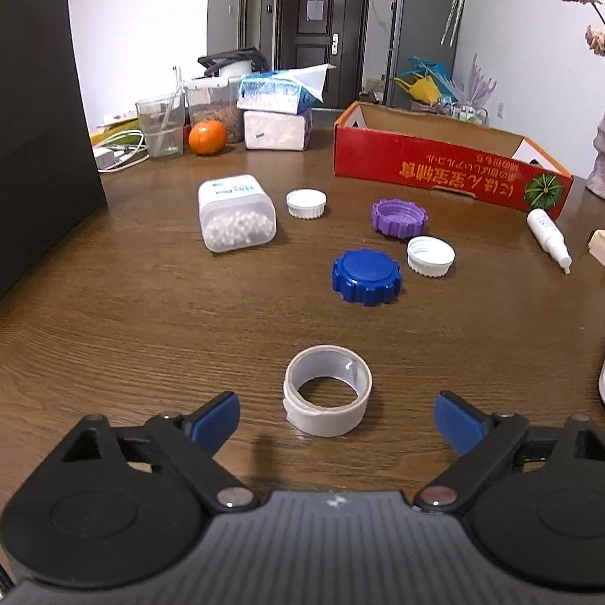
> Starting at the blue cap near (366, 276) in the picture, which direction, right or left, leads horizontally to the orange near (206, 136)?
left
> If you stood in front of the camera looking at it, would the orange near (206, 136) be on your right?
yes
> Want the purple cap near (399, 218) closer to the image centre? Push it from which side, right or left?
right
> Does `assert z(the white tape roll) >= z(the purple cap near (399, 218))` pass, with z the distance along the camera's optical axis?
no
